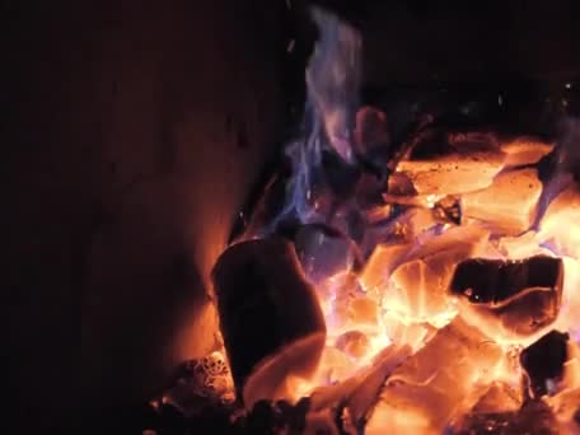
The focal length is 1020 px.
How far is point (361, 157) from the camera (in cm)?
73.7
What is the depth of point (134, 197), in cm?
56.7
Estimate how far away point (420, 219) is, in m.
0.690
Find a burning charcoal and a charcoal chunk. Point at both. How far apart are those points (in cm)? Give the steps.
Burning charcoal: pixel (267, 317), depth ≈ 57.7 cm
Charcoal chunk: pixel (510, 293), depth ≈ 57.9 cm
Offset in the image plane ≈ 13.8 cm
Depth offset = 57.9 - 57.7 = 0.2 cm
Total distance = √(offset in the image plane² + depth offset²) = √(13.8² + 0.2²) = 13.8 cm
